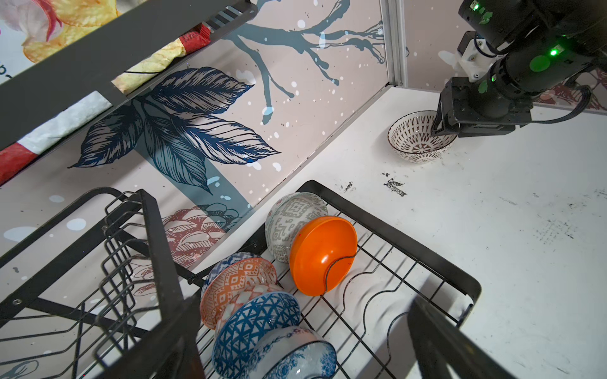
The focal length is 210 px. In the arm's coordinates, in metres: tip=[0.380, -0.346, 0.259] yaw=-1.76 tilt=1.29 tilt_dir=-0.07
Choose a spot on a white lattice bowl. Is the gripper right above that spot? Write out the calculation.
White lattice bowl: at (417, 137)
Spot straight below the gripper: (375, 378)
Error right in the picture ≈ 0.176 m
Error up in the picture ≈ 0.346 m
Picture right, in the arm's axes = (cos(yaw), sin(yaw)) = (cos(-1.76), sin(-1.76)) = (-0.188, -0.982)
Picture up, in the arm's axes = (-sin(yaw), cos(yaw)) = (0.982, -0.188)
Move = error right * picture right + error up * picture up = 0.176 * (-0.188, -0.982) + 0.346 * (0.982, -0.188) = (0.307, -0.238) m
Goal = tip + move = (0.380, -0.346) + (0.307, -0.238) = (0.687, -0.584) m
Distance to move = sqrt(0.307^2 + (-0.238)^2) = 0.388 m
Lined up (within 0.02 m)? 0.388 >= 0.02, so no
